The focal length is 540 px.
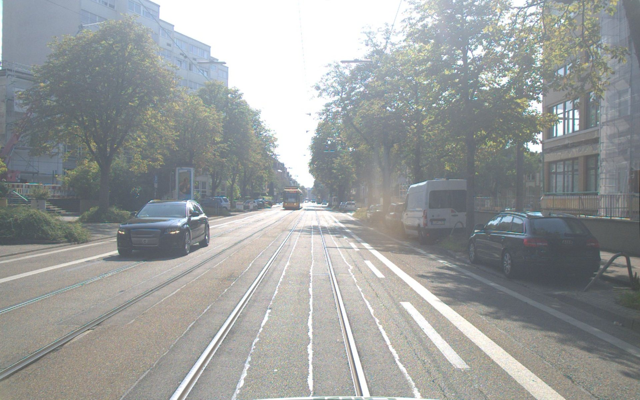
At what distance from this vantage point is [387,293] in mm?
8965

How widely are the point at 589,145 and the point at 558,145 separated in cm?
469

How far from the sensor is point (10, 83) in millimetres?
47417

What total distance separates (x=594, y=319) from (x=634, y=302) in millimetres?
946

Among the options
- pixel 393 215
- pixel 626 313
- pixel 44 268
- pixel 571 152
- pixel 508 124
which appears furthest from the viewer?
pixel 571 152

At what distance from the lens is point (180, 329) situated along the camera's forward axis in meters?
6.18

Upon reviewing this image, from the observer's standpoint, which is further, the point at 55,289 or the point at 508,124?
the point at 508,124

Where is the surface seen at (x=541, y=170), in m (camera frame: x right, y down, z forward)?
(17.25, -1.98, 42.84)

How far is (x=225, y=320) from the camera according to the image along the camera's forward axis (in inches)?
265

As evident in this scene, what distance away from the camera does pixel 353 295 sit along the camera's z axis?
8.78 m

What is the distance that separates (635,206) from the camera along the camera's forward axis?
3064 cm

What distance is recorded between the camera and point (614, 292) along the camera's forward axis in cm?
878

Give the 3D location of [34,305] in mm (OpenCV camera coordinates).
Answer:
(-3992, 1427, 7384)

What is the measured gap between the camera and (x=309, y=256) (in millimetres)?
14712

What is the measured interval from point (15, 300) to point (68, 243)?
10613 millimetres

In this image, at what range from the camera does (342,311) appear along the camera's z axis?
741 centimetres

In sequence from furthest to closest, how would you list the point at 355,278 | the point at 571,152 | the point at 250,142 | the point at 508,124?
the point at 250,142, the point at 571,152, the point at 508,124, the point at 355,278

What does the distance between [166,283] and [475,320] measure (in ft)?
18.1

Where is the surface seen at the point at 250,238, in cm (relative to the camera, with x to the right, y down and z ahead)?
(-292, 157, 2111)

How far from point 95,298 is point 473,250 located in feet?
33.6

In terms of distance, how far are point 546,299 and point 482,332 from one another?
3.40 meters

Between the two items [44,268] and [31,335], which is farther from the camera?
[44,268]

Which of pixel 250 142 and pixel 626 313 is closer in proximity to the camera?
pixel 626 313
